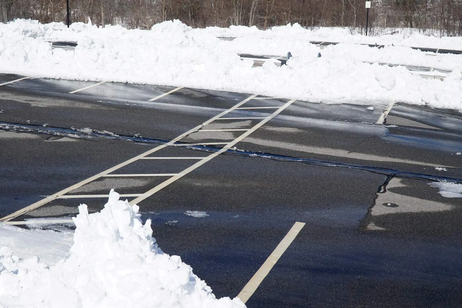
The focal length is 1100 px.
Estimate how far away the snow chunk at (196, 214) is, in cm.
1580.5
